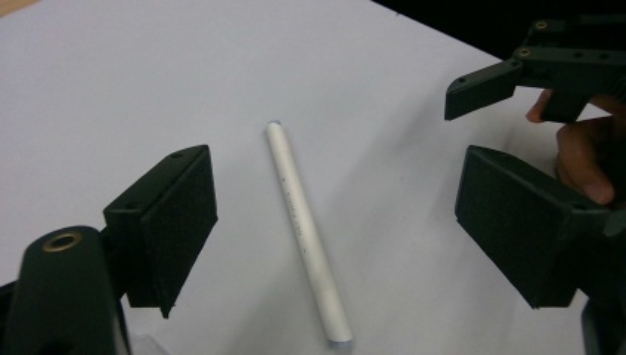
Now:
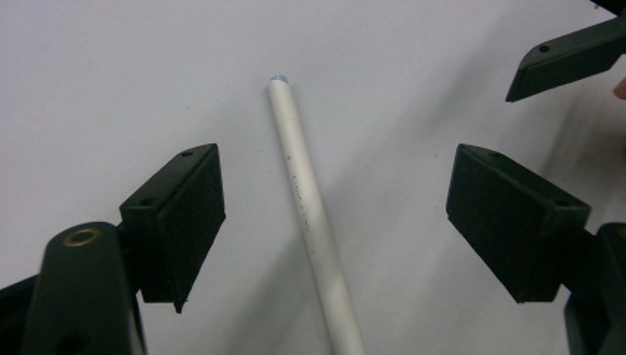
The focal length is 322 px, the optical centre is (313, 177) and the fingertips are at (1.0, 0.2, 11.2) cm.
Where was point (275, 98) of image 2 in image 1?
[271, 136]
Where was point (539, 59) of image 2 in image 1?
[459, 87]
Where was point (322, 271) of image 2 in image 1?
[314, 267]
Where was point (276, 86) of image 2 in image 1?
[272, 127]
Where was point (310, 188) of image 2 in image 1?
[302, 202]
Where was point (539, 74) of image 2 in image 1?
[462, 98]
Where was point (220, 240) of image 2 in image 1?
[217, 252]
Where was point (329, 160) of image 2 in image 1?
[317, 183]
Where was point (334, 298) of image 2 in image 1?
[324, 287]
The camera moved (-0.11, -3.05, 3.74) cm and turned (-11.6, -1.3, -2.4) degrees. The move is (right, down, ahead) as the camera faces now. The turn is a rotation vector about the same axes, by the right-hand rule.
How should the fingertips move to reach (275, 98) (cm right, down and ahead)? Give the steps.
In image 1: (271, 136)
Lens distortion: small
With the camera's turn undone = (271, 136) rotated by (11.6, 1.3, 2.4) degrees = (280, 66)
Disparity in y = 66 − 98 = -32 px
Pixels from centre = 66 − 177 = -111 px
Depth = (focal length × move down − pixels from centre × move ahead) ÷ disparity = (322 × (-3.05) − (-111) × 3.74) ÷ (-32) = (-982.1 − (-415.14)) ÷ (-32) = -566.96 ÷ (-32) = 17.7 cm
Right of the camera = (x − centre x) × depth ÷ focal length = (275 − 313) × 17.7 ÷ 322 = -2.1 cm
Down from the camera = (y − centre y) × depth ÷ focal length = (98 − 177) × 17.7 ÷ 322 = -4.3 cm
Offset = (right, down, depth) − fingertips = (-2.1, -4.3, 17.7) − (1.0, 0.2, 11.2) = (-3.1, -4.5, 6.5) cm
Between the fingers? no
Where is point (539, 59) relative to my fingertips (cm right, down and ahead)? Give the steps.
In image 1: (459, 87)
Lens distortion: small
With the camera's turn undone = (459, 87) rotated by (11.6, 1.3, 2.4) degrees = (486, 17)
Disparity in x = 486 − 539 = -53 px
Pixels from centre = 486 − 313 = 173 px
Depth = (focal length × move right − pixels from centre × move ahead) ÷ disparity = (322 × (-0.11) − 173 × 3.74) ÷ (-53) = (-35.42 − 647.02) ÷ (-53) = -682.44 ÷ (-53) = 12.9 cm
Right of the camera ≈ 9.2 cm
Down from the camera ≈ -4.8 cm
Offset = (right, down, depth) − fingertips = (9.2, -4.8, 12.9) − (1.0, 0.2, 11.2) = (8.2, -5.0, 1.7) cm
Between the fingers? no
